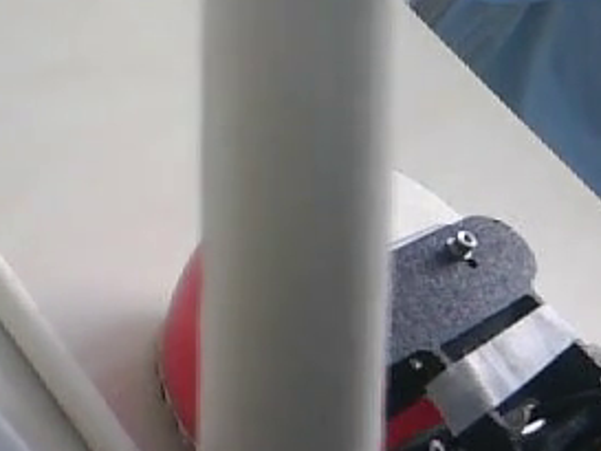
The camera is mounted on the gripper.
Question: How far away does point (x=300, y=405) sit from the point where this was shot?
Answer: 7.4 centimetres.

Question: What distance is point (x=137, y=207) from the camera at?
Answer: 49.8 centimetres.

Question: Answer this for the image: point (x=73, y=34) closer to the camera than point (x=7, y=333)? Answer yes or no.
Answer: No.

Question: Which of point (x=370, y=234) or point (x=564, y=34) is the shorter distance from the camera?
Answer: Point (x=370, y=234).

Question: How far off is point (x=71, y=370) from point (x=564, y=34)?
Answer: 155.9 centimetres.

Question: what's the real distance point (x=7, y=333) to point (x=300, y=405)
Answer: 34.1 centimetres.

